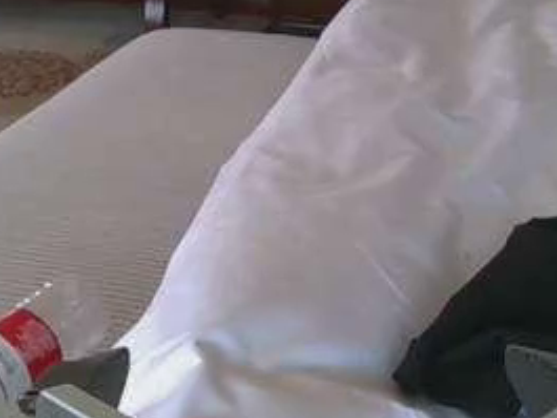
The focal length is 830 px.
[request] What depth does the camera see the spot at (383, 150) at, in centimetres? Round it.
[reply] Depth: 63 centimetres.
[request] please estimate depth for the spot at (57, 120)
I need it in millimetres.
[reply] It's 1214 millimetres away.
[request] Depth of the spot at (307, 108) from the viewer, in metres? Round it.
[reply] It's roughly 0.70 metres from the lens.
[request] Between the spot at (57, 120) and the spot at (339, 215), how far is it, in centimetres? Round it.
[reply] 80 centimetres
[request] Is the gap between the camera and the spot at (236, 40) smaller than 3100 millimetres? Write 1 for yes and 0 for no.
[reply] 1
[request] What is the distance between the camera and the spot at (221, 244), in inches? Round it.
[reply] Roughly 19 inches.
